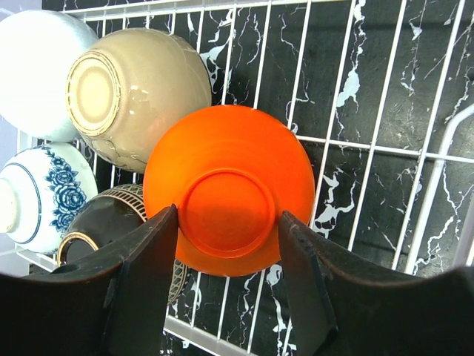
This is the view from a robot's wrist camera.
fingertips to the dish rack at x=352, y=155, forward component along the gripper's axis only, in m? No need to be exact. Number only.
0.07
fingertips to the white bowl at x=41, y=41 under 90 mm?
No
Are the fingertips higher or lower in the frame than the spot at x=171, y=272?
Higher
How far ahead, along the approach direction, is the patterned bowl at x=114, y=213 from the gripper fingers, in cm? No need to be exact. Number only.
3
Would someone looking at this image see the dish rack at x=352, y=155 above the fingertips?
Yes
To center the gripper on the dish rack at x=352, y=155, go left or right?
right
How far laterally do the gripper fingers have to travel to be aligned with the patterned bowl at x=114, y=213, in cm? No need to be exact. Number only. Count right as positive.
-8
